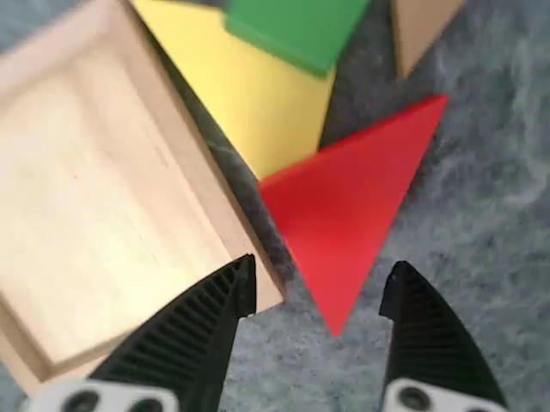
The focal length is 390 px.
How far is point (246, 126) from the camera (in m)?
0.14
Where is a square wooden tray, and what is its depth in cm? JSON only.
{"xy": [121, 212], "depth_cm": 15.4}
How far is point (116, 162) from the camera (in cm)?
14.9
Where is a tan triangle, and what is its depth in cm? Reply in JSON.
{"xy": [418, 19], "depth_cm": 12.2}
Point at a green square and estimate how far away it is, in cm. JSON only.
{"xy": [306, 32], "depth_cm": 11.6}
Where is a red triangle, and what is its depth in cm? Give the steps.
Position in the image: (333, 203)
Edge pixels: (286, 168), (392, 216)
Size in the image = √((392 - 286)² + (216 - 168)²) = 116 px
Real size ≈ 4.1 cm
Depth = focal length · real size / size in the image = 390 · 4.1 / 116 = 13.8 cm
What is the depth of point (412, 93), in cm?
13.3
